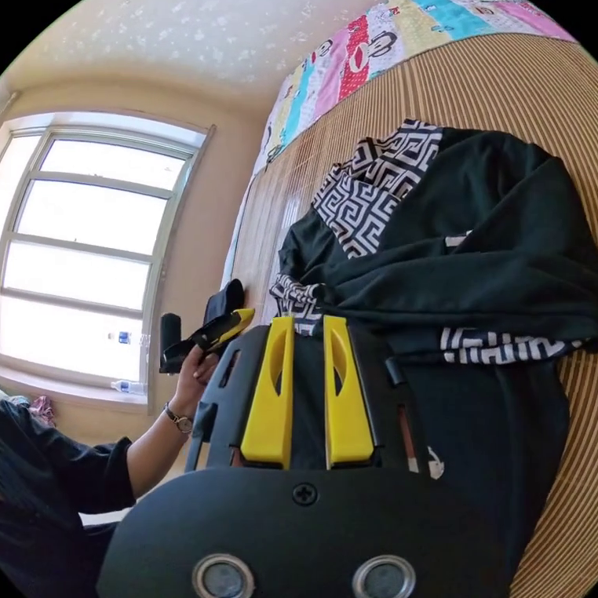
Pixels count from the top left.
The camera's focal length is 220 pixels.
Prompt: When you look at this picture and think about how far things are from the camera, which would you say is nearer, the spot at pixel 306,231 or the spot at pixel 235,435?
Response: The spot at pixel 235,435 is closer to the camera.

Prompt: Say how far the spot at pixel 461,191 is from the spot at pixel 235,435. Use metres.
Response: 0.287 m or so.

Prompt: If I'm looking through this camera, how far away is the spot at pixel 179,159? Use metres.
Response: 1.263 m or so.

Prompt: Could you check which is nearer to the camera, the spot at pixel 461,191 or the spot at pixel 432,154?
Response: Going with the spot at pixel 461,191.

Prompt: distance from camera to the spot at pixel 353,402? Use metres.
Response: Roughly 0.069 m from the viewpoint.

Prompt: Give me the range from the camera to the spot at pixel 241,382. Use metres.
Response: Approximately 0.078 m.

